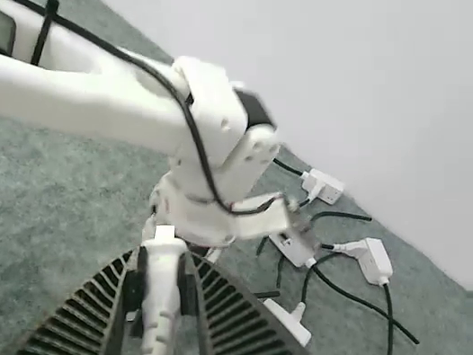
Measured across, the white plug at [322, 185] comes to 5.2 cm.
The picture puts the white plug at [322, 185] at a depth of 54.8 cm.
